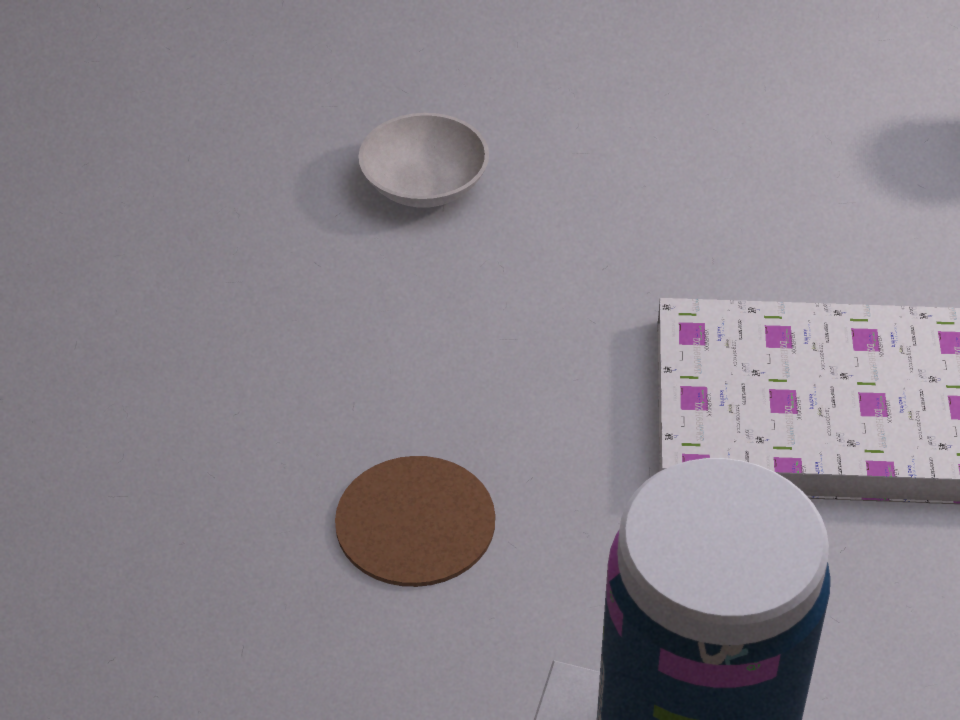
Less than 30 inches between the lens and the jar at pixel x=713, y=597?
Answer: yes
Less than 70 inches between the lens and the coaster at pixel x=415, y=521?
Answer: yes
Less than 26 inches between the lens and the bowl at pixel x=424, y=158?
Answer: no
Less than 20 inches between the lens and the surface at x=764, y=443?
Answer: no
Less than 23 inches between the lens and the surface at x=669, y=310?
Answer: no
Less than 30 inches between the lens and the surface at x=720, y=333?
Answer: no
